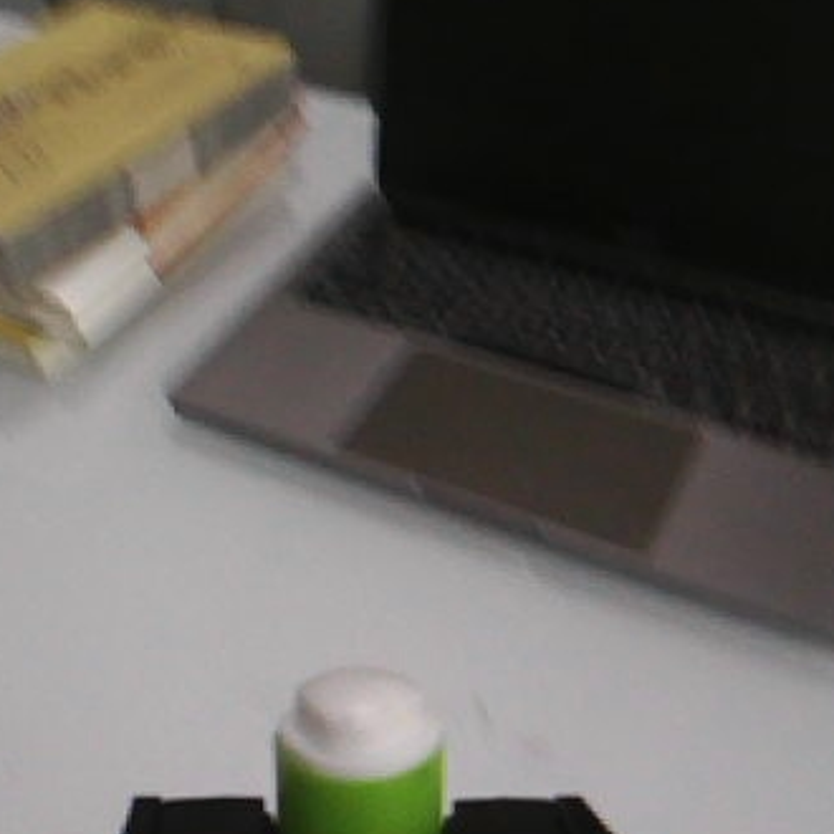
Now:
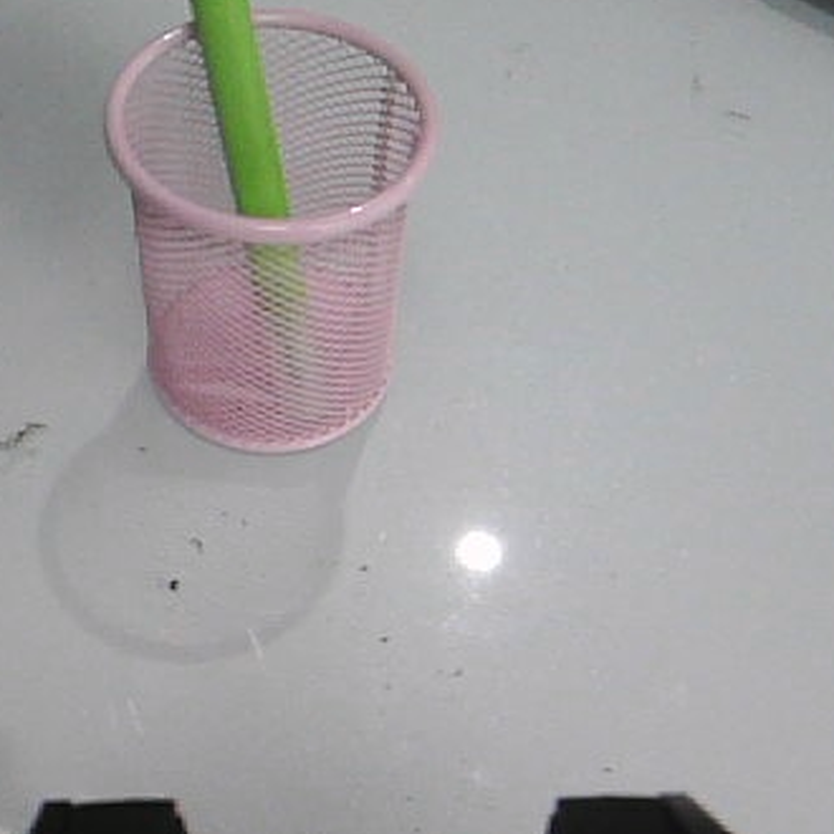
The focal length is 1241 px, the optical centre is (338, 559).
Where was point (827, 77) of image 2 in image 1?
[616, 664]
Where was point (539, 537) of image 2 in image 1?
out of view
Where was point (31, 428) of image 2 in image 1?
out of view
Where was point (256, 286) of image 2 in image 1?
out of view
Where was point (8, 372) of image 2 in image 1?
out of view
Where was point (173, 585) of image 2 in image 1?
out of view
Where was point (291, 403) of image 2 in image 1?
out of view
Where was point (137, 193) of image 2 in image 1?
out of view
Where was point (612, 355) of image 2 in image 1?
out of view
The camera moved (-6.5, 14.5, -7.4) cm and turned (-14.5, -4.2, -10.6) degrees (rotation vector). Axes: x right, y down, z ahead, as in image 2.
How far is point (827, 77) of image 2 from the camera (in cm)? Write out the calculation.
Match in image 1: (616, 664)
Lens distortion: small
Without the rotation = (616, 664) rotated by (14.5, 4.2, 10.6) degrees = (720, 408)
Shift in y = 408 − 77 = 331 px
Pixels from centre = 408 − 559 = -151 px
Depth = (focal length × move down − pixels from centre × move ahead) / shift = (1241 × 14.5 − (-151) × (-7.4)) / 331 = (17994.5 − 1117.4) / 331 = 16877.1 / 331 = 51.0 cm
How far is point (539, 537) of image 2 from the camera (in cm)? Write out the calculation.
Match in image 1: out of view, so can't triangulate
Estimated depth ≈ 39.1 cm
